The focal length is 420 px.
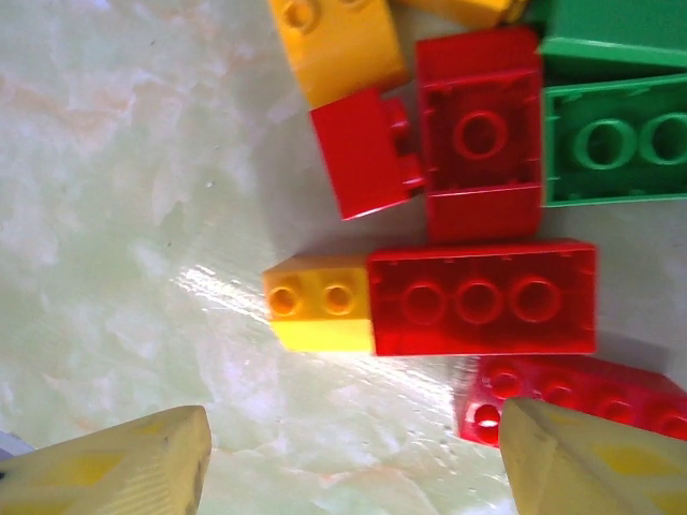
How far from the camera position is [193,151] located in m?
0.15

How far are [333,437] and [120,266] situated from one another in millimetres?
109

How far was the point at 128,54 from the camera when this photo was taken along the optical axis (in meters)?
0.15

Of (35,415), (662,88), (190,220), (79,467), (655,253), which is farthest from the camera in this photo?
(35,415)

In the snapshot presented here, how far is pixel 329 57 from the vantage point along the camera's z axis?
0.404ft

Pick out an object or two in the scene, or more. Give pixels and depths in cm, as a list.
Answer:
- small yellow lego [320, 307]: 12.4 cm
- long red lego [483, 298]: 12.4 cm

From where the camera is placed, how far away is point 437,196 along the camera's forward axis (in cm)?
12.0

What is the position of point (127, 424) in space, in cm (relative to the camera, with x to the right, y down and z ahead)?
(-4.3, 3.2, 8.0)

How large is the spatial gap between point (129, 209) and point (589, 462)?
6.49 inches

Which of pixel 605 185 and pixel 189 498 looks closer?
pixel 189 498

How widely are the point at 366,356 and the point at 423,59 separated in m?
0.10

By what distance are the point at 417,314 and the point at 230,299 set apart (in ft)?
0.24

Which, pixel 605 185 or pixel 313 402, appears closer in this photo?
pixel 605 185

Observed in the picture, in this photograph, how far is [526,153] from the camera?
115 millimetres

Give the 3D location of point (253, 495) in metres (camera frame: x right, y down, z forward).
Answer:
(-0.039, 0.099, 0.174)

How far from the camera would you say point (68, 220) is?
16.8 centimetres

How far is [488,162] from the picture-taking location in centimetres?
11.8

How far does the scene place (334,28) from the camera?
119 millimetres
